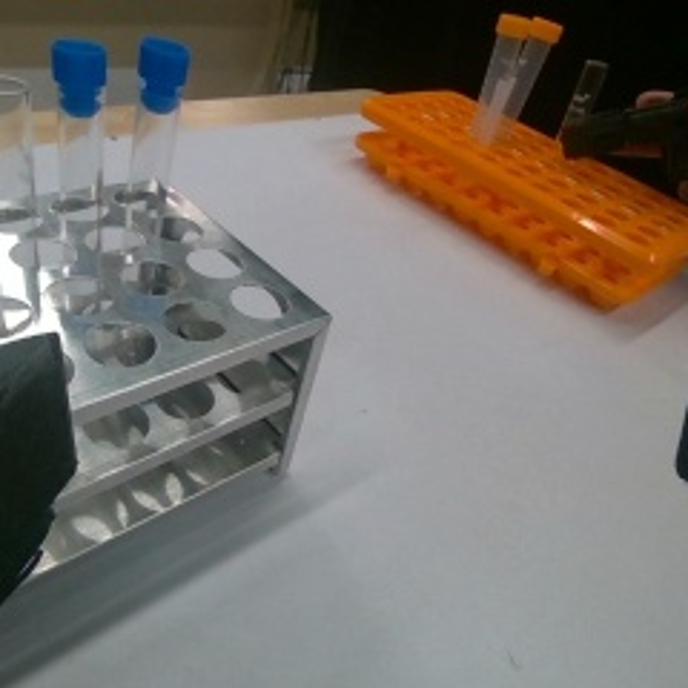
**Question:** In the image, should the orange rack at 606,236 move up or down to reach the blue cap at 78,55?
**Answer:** up

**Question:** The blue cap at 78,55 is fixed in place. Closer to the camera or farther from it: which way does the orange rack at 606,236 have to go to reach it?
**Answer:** closer

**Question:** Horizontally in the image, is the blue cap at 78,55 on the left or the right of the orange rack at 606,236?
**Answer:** left

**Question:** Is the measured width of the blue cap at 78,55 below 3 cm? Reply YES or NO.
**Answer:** YES

